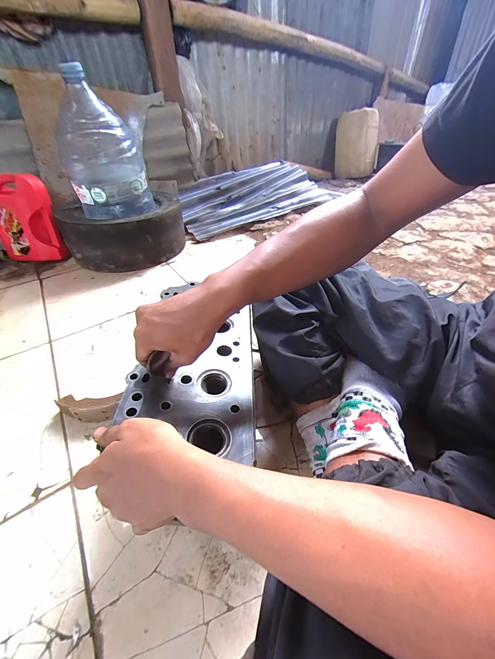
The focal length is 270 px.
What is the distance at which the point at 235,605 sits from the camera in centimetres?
30.1

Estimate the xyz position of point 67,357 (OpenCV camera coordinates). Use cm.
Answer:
(-41.5, 6.5, 61.2)

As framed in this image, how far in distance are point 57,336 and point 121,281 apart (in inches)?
11.44

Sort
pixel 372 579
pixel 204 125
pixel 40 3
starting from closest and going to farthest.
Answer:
pixel 372 579, pixel 40 3, pixel 204 125

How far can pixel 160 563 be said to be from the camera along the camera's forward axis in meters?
0.33

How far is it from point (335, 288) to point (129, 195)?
800 mm

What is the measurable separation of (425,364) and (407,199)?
22.6 cm

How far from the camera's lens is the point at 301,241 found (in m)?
0.32

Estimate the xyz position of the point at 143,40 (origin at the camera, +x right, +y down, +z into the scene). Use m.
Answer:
(-0.416, -1.156, 1.060)

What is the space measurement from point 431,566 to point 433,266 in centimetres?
98.6

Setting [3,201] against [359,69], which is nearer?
[3,201]

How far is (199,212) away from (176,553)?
51.58 inches

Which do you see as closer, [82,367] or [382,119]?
[82,367]

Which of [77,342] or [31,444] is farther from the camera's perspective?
[77,342]

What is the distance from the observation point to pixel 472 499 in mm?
233

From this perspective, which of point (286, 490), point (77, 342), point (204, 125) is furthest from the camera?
point (204, 125)

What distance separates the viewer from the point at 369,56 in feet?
5.85

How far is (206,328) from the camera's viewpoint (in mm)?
308

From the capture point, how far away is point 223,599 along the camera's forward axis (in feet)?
1.00

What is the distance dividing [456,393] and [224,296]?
0.32 m

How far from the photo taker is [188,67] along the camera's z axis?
3.742 feet

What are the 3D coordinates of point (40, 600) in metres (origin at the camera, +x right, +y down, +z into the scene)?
(-0.238, 0.311, 0.305)

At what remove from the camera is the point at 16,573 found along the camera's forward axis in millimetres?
324
